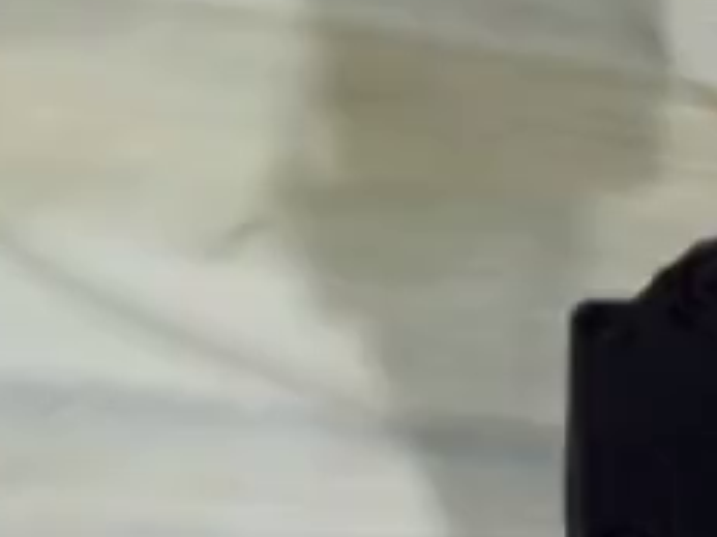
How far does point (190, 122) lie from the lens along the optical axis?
381 mm

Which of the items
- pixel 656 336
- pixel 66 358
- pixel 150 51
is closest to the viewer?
pixel 656 336

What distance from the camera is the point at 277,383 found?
0.418 meters

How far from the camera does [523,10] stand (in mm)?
371

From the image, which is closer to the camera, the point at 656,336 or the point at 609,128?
the point at 656,336

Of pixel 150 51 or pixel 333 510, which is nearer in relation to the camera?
pixel 150 51

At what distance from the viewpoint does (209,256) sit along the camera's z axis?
0.399 metres

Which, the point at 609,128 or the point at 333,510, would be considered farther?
the point at 333,510

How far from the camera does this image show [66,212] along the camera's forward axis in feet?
1.285

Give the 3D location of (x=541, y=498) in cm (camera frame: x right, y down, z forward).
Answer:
(7.1, 8.9, 44.0)

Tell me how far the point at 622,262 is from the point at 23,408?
21.5 centimetres

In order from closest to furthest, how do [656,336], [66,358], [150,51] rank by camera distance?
[656,336] < [150,51] < [66,358]

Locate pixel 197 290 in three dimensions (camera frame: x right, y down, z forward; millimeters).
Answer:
(-54, 7, 404)

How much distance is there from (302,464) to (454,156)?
128 mm

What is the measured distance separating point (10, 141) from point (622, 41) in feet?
0.665

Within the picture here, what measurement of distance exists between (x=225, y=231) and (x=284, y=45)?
67mm

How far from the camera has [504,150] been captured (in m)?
0.389

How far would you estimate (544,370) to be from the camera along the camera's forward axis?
0.420m

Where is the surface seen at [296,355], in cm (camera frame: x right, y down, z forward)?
(-2.1, 3.0, 41.5)

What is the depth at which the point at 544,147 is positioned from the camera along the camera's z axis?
38.9 centimetres

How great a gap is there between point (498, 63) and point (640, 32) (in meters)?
0.051

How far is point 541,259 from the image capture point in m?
0.404

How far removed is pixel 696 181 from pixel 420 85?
0.107 meters
